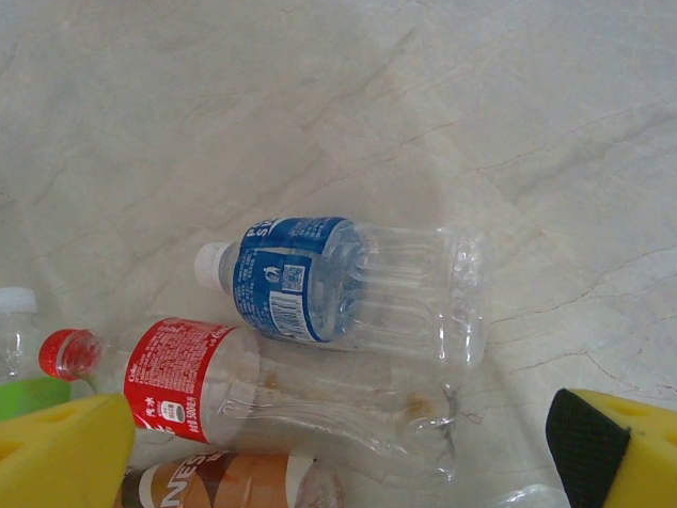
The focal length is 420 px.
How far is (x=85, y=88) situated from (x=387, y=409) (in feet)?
1.115

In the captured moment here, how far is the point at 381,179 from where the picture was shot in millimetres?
256

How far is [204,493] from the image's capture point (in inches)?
7.79

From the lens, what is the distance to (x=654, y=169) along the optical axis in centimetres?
21.7

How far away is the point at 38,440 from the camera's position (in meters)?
0.068

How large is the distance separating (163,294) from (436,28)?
0.248 meters

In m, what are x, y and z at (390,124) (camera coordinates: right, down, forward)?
(0.032, -0.080, 0.260)

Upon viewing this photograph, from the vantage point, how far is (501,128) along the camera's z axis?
0.242 meters

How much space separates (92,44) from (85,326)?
0.759 ft

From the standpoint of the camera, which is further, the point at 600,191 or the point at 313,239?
the point at 600,191

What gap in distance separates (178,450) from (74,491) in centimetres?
21.2

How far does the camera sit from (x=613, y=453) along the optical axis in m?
0.074

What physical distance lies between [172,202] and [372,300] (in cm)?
18.4

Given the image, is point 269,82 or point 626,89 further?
point 269,82

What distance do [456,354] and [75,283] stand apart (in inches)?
10.98

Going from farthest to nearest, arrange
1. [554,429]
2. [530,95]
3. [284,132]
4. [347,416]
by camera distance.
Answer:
[284,132] > [530,95] > [347,416] > [554,429]

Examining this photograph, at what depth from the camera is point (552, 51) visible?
241 millimetres

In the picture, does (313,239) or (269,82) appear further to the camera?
(269,82)

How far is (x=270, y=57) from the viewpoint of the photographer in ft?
0.960

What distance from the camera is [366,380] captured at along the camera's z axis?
202 millimetres

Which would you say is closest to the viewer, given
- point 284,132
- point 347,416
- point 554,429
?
point 554,429

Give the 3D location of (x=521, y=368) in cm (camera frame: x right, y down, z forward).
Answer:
(9.5, 6.0, 21.9)

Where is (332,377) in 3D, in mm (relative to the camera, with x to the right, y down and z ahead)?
(-3, 63, 213)
